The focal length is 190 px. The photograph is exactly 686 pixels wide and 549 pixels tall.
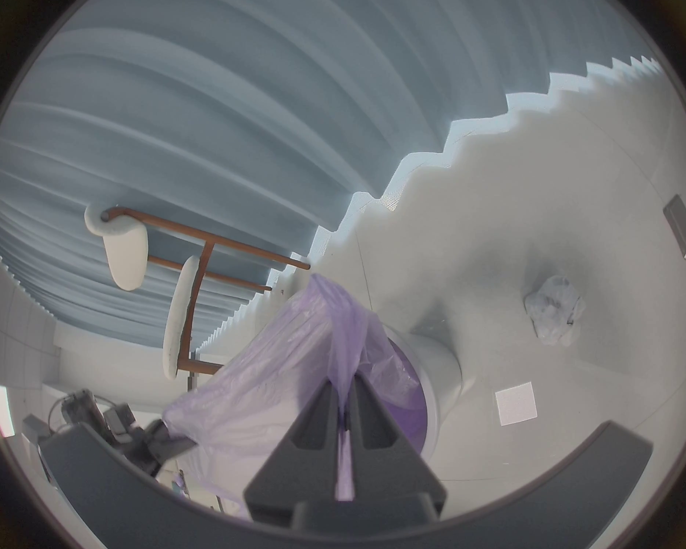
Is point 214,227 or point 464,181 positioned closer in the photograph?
point 464,181

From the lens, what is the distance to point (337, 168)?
49.9cm

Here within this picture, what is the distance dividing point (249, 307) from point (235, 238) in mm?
639

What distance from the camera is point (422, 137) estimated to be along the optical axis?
1.402 feet

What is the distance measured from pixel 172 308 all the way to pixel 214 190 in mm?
348

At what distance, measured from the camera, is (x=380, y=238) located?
1.749 ft

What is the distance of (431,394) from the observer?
15.2 cm

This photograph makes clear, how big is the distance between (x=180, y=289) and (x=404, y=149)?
2.418 ft

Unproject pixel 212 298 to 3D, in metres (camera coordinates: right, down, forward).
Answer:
(-0.765, 0.140, 0.978)

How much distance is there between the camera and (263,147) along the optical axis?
0.422 metres

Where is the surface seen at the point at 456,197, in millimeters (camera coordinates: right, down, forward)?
(267, -182, 391)

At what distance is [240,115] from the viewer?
13.83 inches

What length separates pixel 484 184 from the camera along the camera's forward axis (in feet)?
1.145

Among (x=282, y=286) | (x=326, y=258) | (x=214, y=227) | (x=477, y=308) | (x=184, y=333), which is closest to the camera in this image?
(x=477, y=308)

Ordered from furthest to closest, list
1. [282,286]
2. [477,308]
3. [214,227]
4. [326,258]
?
[282,286] → [326,258] → [214,227] → [477,308]

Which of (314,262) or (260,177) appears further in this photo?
(314,262)

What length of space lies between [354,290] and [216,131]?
1.844 feet

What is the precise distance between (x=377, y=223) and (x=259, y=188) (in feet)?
1.144

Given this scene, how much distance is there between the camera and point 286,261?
2.314 ft

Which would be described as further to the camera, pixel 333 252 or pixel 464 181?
pixel 333 252

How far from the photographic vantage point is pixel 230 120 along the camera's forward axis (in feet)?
1.131

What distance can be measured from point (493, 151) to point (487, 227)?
0.222 metres

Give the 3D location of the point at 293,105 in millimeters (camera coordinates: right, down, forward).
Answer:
(-106, -359, 317)
